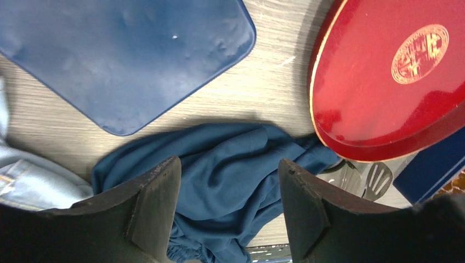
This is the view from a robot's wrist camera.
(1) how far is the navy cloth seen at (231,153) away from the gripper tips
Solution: ~0.121 meters
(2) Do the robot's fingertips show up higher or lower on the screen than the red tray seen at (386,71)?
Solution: Lower
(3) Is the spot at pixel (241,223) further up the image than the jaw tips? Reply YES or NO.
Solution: NO
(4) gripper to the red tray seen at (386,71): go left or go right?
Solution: Right
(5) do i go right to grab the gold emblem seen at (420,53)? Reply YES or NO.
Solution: YES
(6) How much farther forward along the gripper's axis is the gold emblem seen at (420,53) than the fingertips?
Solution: ~0.170 meters
